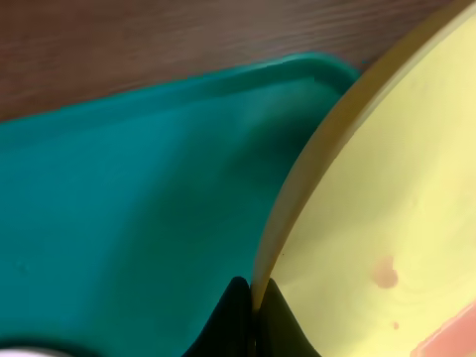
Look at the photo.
Q: As seen by the hand camera, should the hand move up or down to line up on the plate at 429,188?
A: up
Q: For the plate at 429,188, what's the left/right correction for the gripper?
A: 0.054 meters to the right
Q: How far ahead of the fingertips is the plate at 429,188, measured along the gripper's pointing direction?
A: around 0.014 meters
